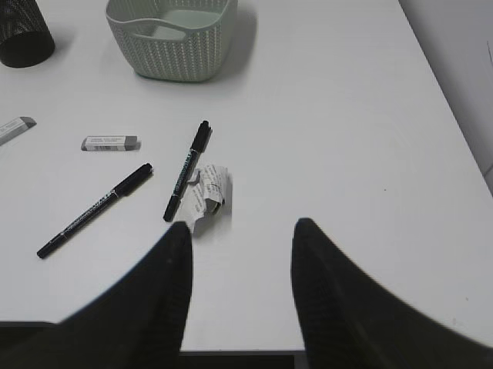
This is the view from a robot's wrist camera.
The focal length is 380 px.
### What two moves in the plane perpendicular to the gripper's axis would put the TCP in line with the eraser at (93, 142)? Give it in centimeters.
The alignment correction needed for the eraser at (93, 142) in the gripper's own frame is 16.7 centimeters left and 7.8 centimeters down.

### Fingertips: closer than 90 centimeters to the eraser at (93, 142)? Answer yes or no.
yes

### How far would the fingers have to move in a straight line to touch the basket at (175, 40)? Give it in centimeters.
I estimate 38.0 centimeters.

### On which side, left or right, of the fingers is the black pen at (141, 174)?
That's left.

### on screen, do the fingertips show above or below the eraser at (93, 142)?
In the 2D image, the fingertips are below the eraser at (93, 142).

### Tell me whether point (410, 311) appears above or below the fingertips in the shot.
Point (410, 311) appears below the fingertips in the shot.

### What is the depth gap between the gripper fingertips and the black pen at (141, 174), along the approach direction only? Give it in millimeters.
273 millimeters in the pointing direction.

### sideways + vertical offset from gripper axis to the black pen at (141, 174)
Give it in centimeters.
It's 10.6 centimeters left and 10.0 centimeters down in the gripper's frame.

